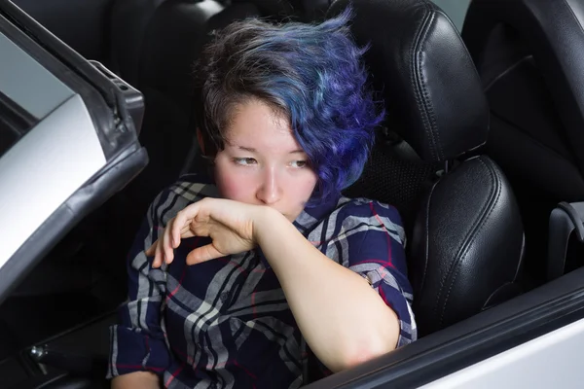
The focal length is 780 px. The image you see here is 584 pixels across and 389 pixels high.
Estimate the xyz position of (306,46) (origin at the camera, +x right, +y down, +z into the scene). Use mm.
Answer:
(23, -242, 1276)

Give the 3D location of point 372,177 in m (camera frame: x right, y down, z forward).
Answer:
(0.15, -0.03, 1.45)

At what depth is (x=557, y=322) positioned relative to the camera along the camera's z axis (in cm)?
110

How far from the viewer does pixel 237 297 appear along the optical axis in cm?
136

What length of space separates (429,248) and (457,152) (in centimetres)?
17

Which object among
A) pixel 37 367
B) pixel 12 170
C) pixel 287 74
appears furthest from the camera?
pixel 37 367

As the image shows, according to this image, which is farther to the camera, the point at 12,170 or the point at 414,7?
the point at 414,7

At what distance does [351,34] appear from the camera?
1358mm

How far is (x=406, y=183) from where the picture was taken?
1.41 meters

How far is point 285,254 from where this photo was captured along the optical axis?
1.16 m

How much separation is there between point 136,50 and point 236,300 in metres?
0.78

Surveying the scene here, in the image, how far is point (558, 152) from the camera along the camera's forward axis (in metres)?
1.59

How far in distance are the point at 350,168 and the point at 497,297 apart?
327 mm

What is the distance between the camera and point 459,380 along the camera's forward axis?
40.4 inches

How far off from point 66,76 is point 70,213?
15 cm

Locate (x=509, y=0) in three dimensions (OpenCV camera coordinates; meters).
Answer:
(0.43, -0.39, 1.56)

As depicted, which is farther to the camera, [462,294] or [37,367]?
[37,367]

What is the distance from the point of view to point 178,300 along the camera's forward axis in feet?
4.63

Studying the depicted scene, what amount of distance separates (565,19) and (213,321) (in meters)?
0.84

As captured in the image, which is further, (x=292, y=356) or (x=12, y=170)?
(x=292, y=356)

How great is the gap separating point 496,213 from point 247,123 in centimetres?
43

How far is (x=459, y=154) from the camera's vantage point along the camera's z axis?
132 cm

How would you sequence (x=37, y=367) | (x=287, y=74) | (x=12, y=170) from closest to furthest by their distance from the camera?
(x=12, y=170)
(x=287, y=74)
(x=37, y=367)
